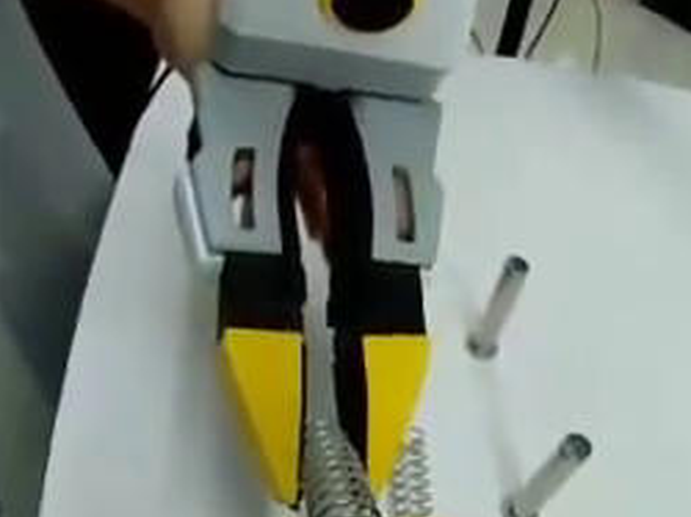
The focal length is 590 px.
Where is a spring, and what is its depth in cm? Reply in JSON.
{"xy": [344, 515], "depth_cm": 12.8}
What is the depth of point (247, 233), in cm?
16.2
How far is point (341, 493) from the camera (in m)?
0.134
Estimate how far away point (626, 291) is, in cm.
33.1
